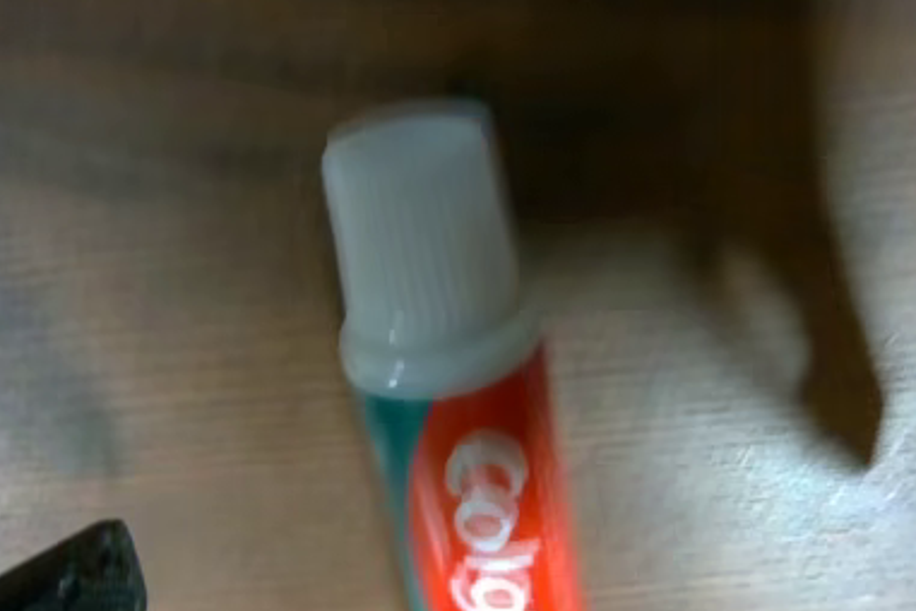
Input: How much do the fingers need to go left or right to get in line with the toothpaste tube seen at (441,328)? Report lengths in inches.
Output: left by 0.3 inches
Input: In camera terms, does the TCP go up or down to point at the toothpaste tube seen at (441,328)?
Output: up
